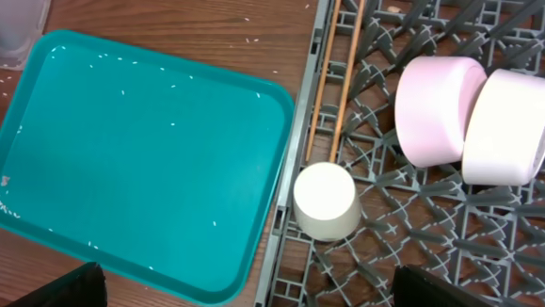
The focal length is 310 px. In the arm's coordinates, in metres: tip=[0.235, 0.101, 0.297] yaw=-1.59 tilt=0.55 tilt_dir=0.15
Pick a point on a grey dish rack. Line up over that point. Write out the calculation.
Grey dish rack: pixel (472, 231)
Spot straight below the gripper: (271, 227)
Error right in the image: about 0.237 m
Error up in the image: about -0.008 m
Image right, in the arm's axes = (cos(yaw), sin(yaw)) = (cos(-1.59), sin(-1.59)) = (-0.019, -1.000)
Image up, in the arm's axes = (-sin(yaw), cos(yaw)) = (1.000, -0.019)
Move = error right * image right + error up * image up = 0.237 * (-0.019, -1.000) + (-0.008) * (1.000, -0.019) = (-0.013, -0.237) m
Target = tip + move = (0.235, 0.101) + (-0.013, -0.237) = (0.222, -0.136) m
Length of the move = sqrt((-0.013)^2 + (-0.237)^2) = 0.237 m
Lined up before the move (within 0.02 m)? 0.237 >= 0.02, so no
